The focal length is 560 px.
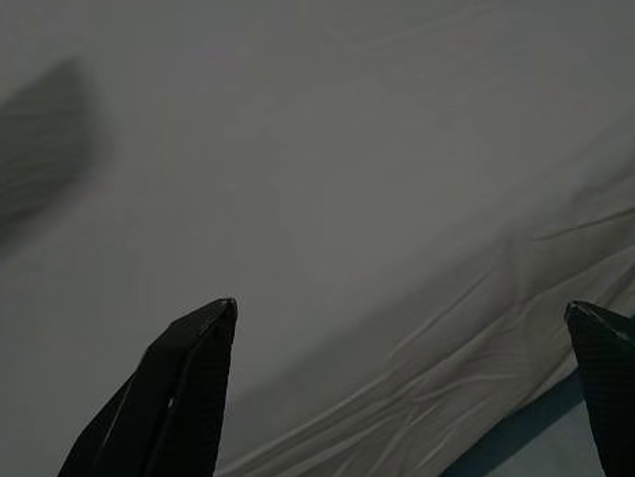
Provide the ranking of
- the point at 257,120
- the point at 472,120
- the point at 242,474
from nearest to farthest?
the point at 242,474 < the point at 472,120 < the point at 257,120

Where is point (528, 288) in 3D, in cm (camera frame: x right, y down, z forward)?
(13.4, 3.2, 35.0)

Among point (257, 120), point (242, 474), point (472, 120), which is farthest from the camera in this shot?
point (257, 120)

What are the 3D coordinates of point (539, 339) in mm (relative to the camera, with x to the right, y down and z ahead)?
(155, 71, 385)

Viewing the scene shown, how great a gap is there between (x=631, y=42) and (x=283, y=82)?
0.269 m

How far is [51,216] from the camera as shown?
428 mm

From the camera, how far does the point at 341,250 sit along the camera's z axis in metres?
0.337

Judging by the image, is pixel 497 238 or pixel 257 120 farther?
pixel 257 120

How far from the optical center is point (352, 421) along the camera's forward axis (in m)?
0.330

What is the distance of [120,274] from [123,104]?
207 millimetres

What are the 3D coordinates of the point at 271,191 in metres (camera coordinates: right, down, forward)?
(-0.031, -0.032, 0.387)

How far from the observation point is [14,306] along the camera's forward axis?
0.376m

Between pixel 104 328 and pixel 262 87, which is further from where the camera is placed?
pixel 262 87

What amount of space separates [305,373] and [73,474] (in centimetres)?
24.0

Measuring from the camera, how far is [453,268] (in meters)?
0.325

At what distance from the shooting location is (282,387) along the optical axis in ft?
0.993

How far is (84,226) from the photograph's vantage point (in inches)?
16.18

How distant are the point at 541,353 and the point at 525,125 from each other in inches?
6.42

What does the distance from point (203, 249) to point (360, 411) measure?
0.140 meters

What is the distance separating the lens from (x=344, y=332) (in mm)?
310

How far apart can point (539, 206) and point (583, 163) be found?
4.3 centimetres

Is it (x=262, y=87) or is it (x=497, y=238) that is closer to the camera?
(x=497, y=238)

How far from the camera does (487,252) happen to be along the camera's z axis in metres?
0.330
